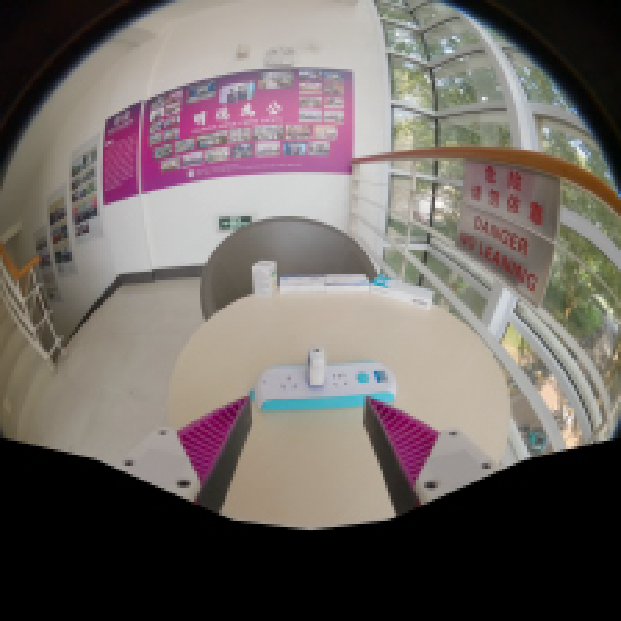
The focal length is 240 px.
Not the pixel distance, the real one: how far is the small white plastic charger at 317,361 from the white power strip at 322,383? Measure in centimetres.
4.2 centimetres

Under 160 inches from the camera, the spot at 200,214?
yes

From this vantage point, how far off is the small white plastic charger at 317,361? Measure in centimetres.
27.8 centimetres

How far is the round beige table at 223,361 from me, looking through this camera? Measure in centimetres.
37.2 centimetres

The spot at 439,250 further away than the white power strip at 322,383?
yes

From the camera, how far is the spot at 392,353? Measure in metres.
0.400 metres

